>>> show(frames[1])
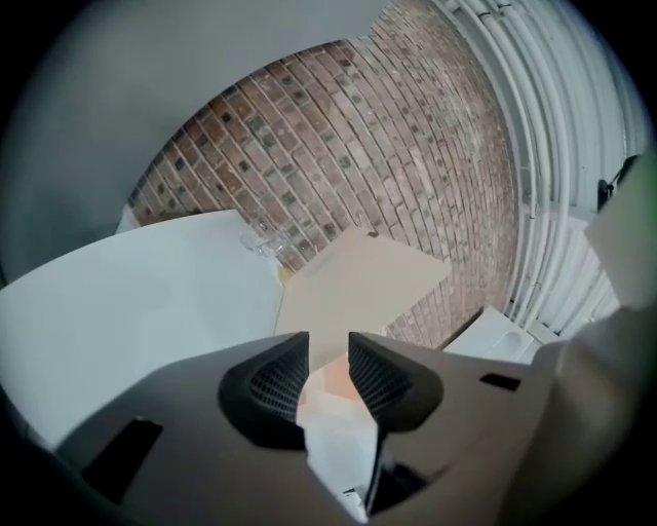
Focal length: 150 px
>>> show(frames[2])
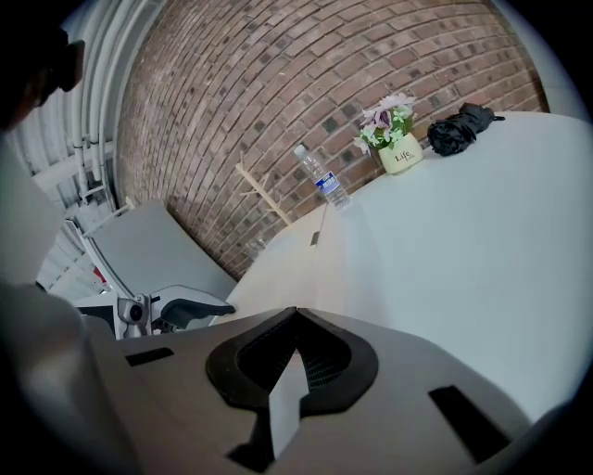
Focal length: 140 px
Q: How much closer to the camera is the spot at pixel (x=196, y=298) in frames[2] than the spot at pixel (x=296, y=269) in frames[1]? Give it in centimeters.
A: 45 centimeters
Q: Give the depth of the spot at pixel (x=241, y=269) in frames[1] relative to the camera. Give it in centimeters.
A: 32 centimeters
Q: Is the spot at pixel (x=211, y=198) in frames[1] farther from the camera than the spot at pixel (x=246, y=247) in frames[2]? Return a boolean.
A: false
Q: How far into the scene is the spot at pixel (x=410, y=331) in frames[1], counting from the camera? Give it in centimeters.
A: 96 centimeters
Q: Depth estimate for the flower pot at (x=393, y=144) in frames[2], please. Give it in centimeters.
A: 25 centimeters
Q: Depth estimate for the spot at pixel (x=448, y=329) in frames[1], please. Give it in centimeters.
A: 111 centimeters
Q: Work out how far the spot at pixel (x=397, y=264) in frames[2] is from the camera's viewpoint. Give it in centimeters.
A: 16 centimeters
